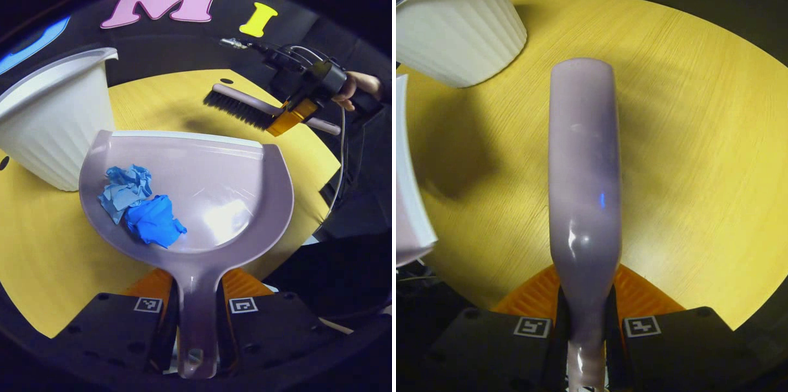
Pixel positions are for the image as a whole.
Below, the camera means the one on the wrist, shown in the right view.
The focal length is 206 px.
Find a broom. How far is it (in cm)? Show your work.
Position in the image: (584, 172)
Opposite edges: (550, 232), (621, 231)
Apparent size = √((621 - 550)² + (232 - 231)²) = 71 px
True size ≈ 3.2 cm
Distance from the camera = focal length × true size / apparent size = 206 × 3.2 / 71 = 9.3 cm
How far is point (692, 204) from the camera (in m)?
0.135
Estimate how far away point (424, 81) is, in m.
0.164
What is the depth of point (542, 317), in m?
0.072
